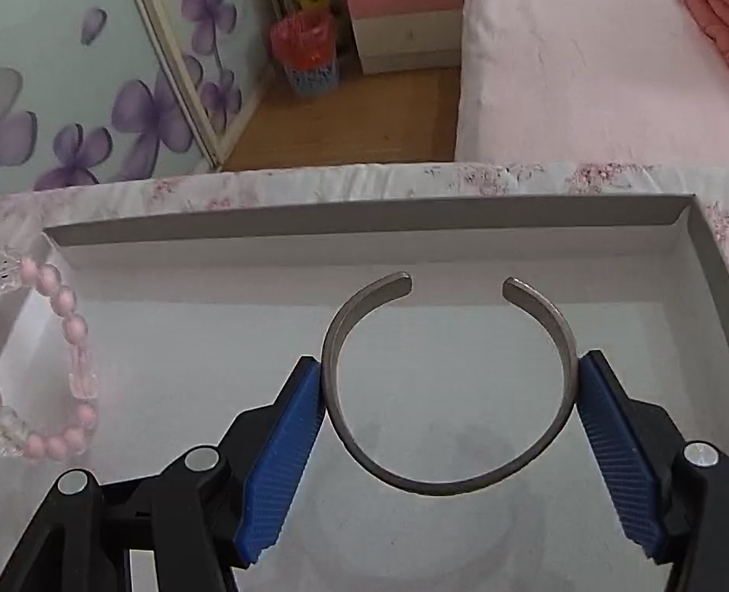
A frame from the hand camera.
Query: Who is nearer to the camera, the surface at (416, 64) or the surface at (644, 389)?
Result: The surface at (644, 389)
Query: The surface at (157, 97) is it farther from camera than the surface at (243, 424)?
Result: Yes
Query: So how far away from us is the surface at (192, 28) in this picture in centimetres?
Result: About 134.7 centimeters
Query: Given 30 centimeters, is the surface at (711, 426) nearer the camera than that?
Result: Yes
